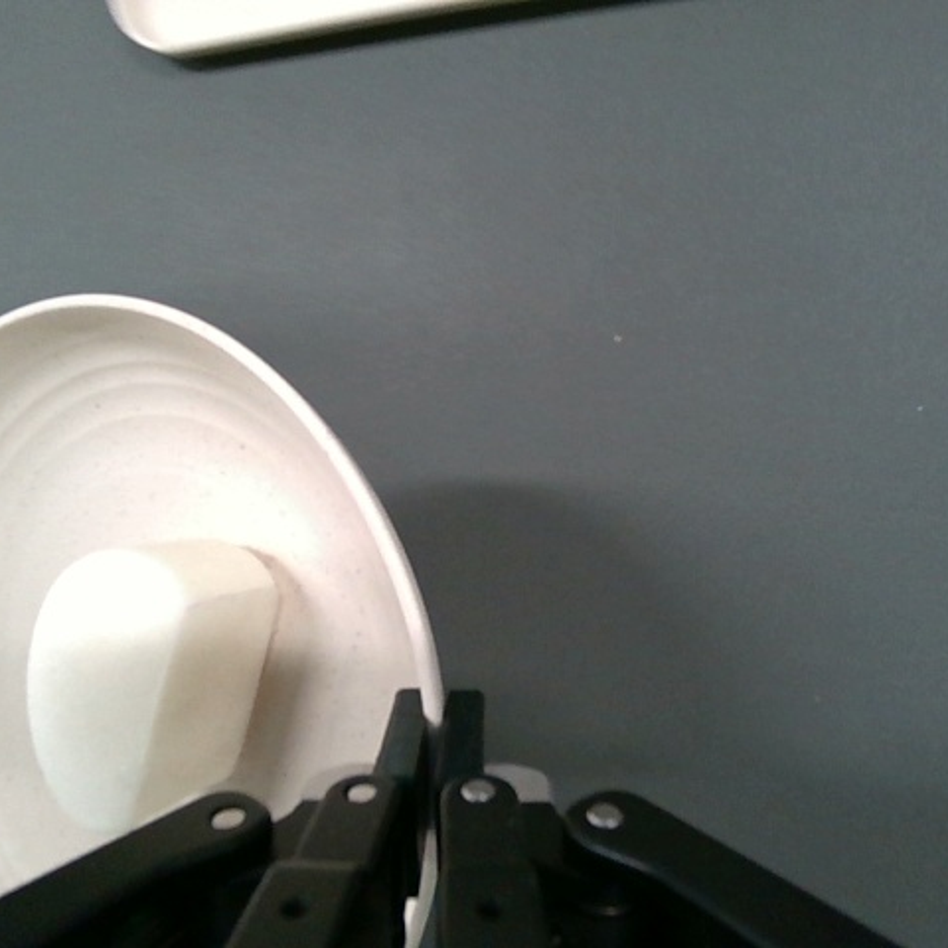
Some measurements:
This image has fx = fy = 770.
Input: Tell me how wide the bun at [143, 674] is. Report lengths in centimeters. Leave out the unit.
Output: 5.1
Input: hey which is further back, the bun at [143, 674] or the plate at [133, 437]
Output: plate
